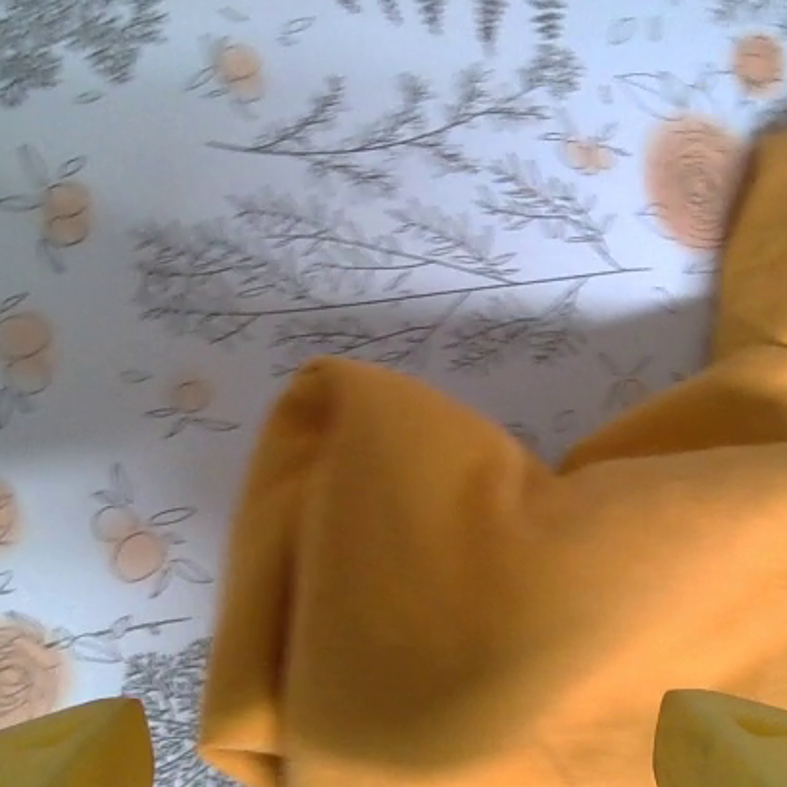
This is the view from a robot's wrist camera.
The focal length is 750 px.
Measured along the approach axis, the fingertips are short of the t-shirt at x=537, y=628 by 3 centimetres.
To center on the t-shirt at x=537, y=628, the arm must translate right.
